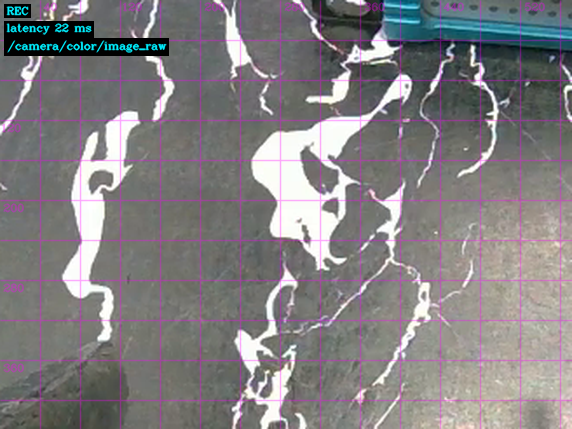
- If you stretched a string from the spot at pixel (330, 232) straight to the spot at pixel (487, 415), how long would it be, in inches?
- 2 inches
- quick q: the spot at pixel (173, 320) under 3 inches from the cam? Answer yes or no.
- no
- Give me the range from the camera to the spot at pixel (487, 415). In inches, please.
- 6 inches
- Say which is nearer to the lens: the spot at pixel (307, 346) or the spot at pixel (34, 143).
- the spot at pixel (307, 346)
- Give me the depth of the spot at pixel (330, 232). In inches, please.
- 7 inches
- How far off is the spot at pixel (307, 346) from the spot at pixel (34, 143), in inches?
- 4 inches
